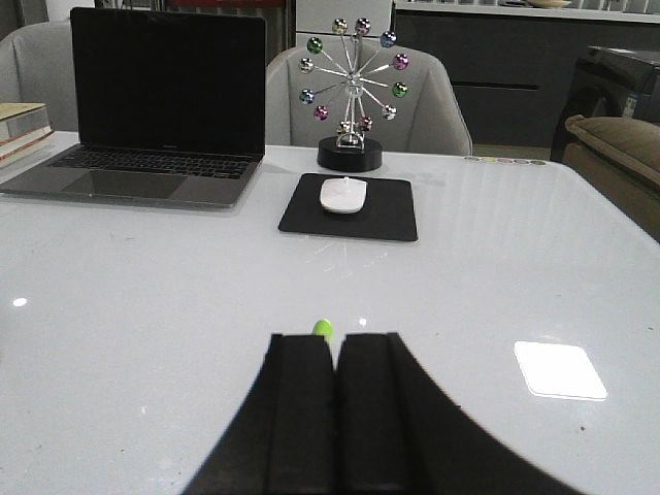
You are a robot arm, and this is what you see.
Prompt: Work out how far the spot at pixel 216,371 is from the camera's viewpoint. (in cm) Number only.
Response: 37.5

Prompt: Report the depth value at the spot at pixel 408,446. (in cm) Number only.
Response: 8.1

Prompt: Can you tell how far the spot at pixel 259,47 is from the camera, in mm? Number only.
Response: 767

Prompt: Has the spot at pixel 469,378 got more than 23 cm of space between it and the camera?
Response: Yes.

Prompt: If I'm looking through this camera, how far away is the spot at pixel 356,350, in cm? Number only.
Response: 11.2

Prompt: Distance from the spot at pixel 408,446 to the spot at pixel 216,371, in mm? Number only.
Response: 315

